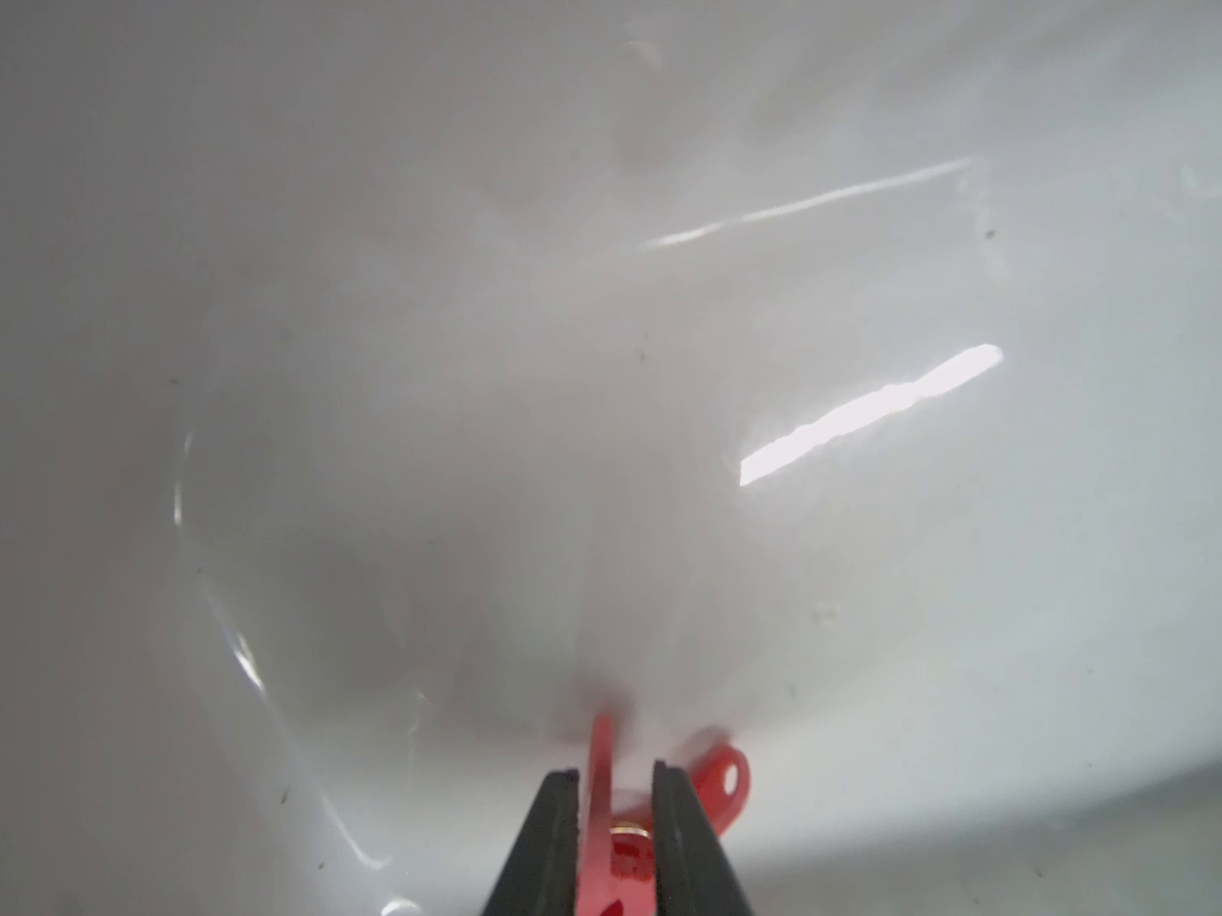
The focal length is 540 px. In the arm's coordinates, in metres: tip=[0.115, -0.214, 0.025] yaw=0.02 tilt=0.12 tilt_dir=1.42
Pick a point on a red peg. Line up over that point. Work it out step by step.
Red peg: at (619, 873)
Where the gripper would land: (574, 711)
Error right in the picture ≈ 0.008 m
Error up in the picture ≈ -0.018 m
Picture right, in the arm's axes = (cos(yaw), sin(yaw)) = (cos(0.02), sin(0.02)) = (1.000, 0.020)
Picture up, in the arm's axes = (-sin(yaw), cos(yaw)) = (-0.020, 1.000)
Move = error right · picture right + error up · picture up = 0.008 · (1.000, 0.020) + (-0.018) · (-0.020, 1.000) = (0.008, -0.018) m
Target = tip + move = (0.115, -0.214) + (0.008, -0.018) = (0.123, -0.232) m
Length of the move = √(0.008² + (-0.018)²) = 0.01970 m
Lined up before moving (within 0.02 m)? 0.01970 < 0.02, so yes
